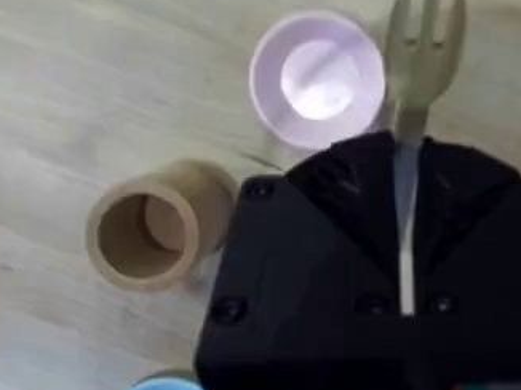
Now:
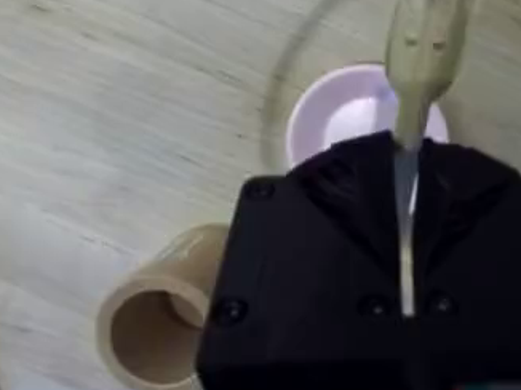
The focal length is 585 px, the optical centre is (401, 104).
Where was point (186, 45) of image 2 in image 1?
[161, 3]
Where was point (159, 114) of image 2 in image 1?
[136, 63]
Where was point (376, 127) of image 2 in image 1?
[325, 66]
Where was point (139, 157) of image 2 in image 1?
[119, 102]
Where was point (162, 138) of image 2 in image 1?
[139, 84]
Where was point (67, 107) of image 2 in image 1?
[54, 60]
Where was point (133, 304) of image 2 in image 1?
[118, 210]
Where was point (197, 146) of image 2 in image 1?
[170, 90]
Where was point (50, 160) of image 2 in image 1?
[37, 108]
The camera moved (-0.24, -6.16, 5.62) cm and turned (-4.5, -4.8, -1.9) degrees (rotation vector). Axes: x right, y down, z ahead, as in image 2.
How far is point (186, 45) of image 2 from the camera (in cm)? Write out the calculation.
In image 1: (161, 3)
Lens distortion: small
With the camera's turn undone = (161, 3) rotated by (4.5, 4.8, 1.9) degrees = (217, -48)
Parallax in y = -48 - 45 = -93 px
Pixels from centre = -48 - 104 = -152 px
Depth = (focal length · move down - pixels from centre · move ahead) / parallax = (585 · (-6.16) - (-152) · 5.62) / (-93) = (-3603.6 - (-854.24)) / (-93) = -2749.36 / (-93) = 29.6 cm
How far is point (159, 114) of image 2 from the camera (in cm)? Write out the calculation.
In image 1: (136, 63)
Lens distortion: small
With the camera's turn undone = (136, 63) rotated by (4.5, 4.8, 1.9) degrees = (193, 11)
Parallax in y = 11 - 114 = -103 px
Pixels from centre = 11 - 104 = -93 px
Depth = (focal length · move down - pixels from centre · move ahead) / parallax = (585 · (-6.16) - (-93) · 5.62) / (-103) = (-3603.6 - (-522.66)) / (-103) = -3080.94 / (-103) = 29.9 cm
